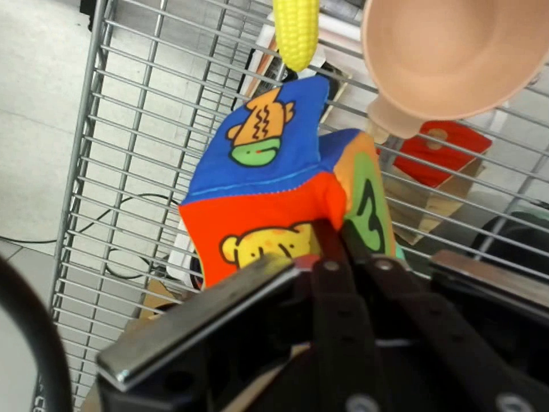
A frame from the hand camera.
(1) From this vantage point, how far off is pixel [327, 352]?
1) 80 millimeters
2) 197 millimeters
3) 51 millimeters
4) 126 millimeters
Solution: 1)
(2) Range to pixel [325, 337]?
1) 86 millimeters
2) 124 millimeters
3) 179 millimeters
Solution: 1)
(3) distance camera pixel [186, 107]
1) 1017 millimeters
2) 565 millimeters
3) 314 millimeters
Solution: 1)
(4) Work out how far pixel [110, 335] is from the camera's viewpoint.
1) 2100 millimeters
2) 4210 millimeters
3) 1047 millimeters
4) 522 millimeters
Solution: 3)
